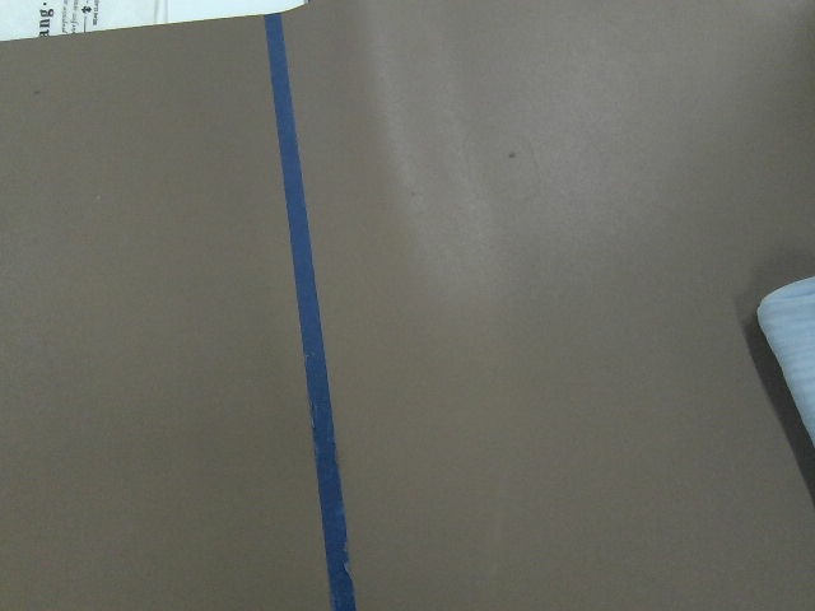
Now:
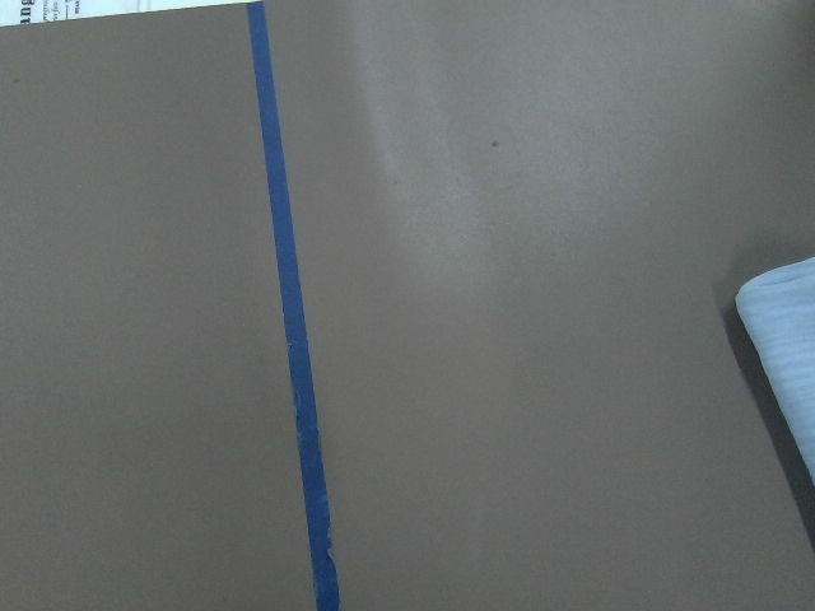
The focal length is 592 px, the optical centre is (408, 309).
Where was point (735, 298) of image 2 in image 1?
[756, 310]
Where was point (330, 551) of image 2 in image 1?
[347, 565]
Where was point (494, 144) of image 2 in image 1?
[512, 155]
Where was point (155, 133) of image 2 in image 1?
[174, 143]
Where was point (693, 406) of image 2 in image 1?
[714, 420]
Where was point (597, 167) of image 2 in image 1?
[616, 178]
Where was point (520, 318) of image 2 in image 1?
[538, 330]
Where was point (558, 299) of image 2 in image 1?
[576, 311]
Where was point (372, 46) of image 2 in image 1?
[389, 57]
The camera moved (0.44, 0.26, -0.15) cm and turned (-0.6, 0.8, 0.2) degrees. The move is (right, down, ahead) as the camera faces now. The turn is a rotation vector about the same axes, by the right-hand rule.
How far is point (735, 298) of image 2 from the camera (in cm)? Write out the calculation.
Match in image 1: (756, 310)
Lens distortion: small
Corrected for the turn = (756, 310) rotated by (0.6, -0.8, -0.2) degrees = (745, 303)
Shift in x = 745 − 735 = 10 px
Pixels from centre = 745 − 408 = 337 px
Depth = (focal length × move right − pixels from centre × move ahead) / shift = (592 × 0.44 − 337 × (-0.15)) / 10 = (260.48 − (-50.55)) / 10 = 311.03 / 10 = 31.1 cm
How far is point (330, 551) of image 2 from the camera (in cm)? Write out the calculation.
Match in image 1: (347, 565)
Lens distortion: small
Corrected for the turn = (347, 565) rotated by (0.6, -0.8, -0.2) degrees = (340, 558)
Shift in x = 340 − 330 = 10 px
Pixels from centre = 340 − 408 = -68 px
Depth = (focal length × move right − pixels from centre × move ahead) / shift = (592 × 0.44 − (-68) × (-0.15)) / 10 = (260.48 − 10.2) / 10 = 250.28 / 10 = 25.0 cm
